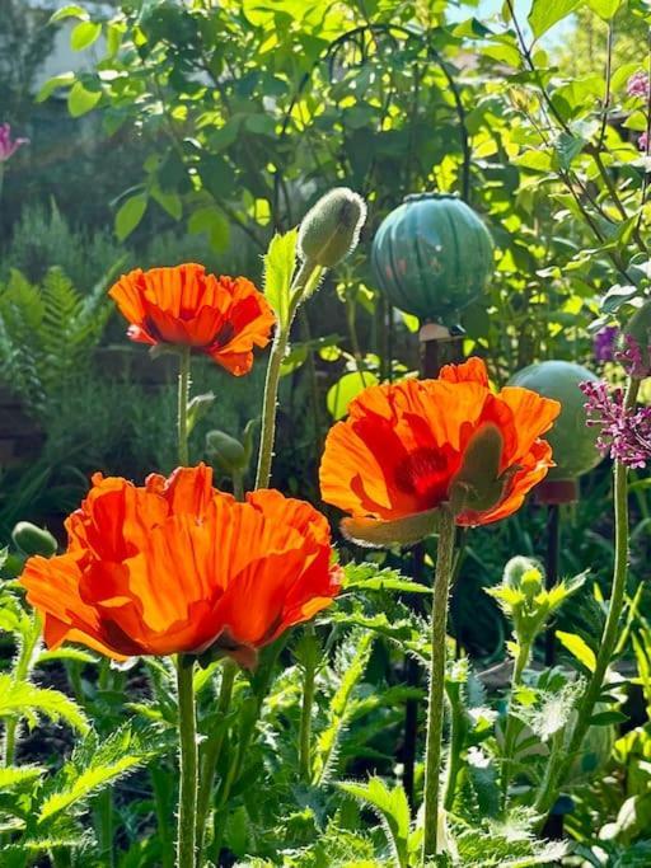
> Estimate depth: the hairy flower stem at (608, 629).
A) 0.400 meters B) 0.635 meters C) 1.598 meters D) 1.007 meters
D)
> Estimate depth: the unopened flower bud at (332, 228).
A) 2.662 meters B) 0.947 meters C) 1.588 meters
B)
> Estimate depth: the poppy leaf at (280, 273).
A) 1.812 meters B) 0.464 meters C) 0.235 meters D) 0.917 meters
D)
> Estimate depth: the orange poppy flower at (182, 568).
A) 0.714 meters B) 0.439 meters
A)
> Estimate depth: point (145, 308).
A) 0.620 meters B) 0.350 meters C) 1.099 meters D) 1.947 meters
C)
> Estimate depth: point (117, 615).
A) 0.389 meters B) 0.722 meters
B)
